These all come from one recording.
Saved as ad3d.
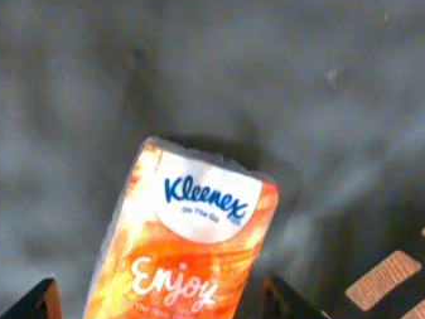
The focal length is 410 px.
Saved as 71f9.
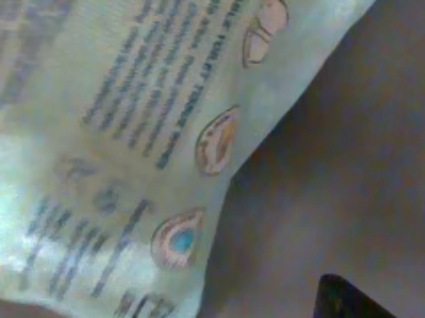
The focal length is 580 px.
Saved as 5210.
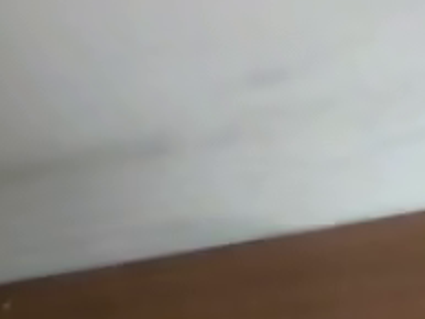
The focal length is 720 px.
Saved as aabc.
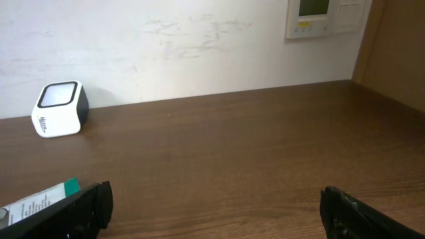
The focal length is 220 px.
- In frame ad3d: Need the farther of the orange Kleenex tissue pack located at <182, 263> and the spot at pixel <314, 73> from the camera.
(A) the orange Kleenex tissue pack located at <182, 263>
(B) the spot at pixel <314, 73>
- B
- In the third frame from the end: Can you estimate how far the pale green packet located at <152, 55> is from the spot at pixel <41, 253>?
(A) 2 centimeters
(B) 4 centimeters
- B
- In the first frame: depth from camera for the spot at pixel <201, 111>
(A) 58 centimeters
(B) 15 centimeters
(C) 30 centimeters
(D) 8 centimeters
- B
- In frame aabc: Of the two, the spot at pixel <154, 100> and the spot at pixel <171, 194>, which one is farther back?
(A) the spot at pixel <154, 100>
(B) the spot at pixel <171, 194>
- A
